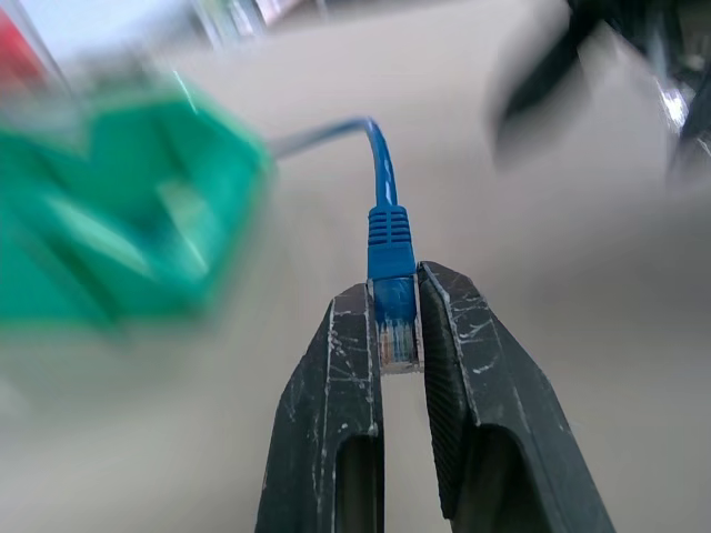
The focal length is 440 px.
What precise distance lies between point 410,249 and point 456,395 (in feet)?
0.15

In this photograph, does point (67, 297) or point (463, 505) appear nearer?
point (463, 505)

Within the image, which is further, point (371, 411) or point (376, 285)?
point (376, 285)

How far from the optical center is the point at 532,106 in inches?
6.95

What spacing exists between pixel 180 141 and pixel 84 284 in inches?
4.00

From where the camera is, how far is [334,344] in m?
0.07

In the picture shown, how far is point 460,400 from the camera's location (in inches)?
2.42

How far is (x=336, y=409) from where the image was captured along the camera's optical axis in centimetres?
6.1

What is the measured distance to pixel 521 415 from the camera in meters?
0.06

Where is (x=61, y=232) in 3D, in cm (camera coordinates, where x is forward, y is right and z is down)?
(15.9, -10.8, -1.3)

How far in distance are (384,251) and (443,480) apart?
0.05m

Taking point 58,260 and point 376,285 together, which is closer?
point 376,285

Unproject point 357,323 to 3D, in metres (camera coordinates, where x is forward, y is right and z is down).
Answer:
(0.074, 0.000, 0.009)

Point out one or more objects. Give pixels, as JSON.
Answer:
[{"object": "blue cable", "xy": [389, 238]}]

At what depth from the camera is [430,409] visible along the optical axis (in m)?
0.08

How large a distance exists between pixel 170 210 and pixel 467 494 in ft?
0.74

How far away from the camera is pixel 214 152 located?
0.765 ft

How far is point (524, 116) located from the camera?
178mm
